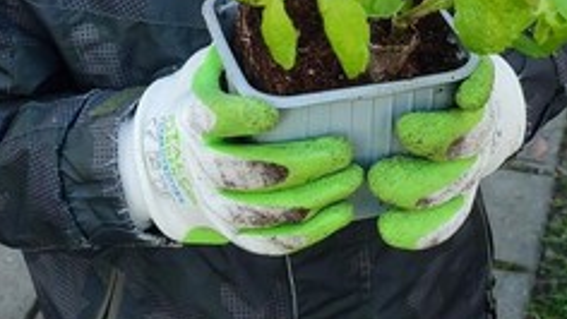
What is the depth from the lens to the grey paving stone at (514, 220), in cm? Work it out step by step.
Edges: (518, 171), (518, 267)
Actual size parallel to the image plane ≈ 18.7 cm
Size in pixels = 267 - 171 = 96 px
Focal length ≈ 1320 px
Distance from the camera = focal length * actual size / size in pixels = 1320 * 18.7 / 96 = 257.1 cm
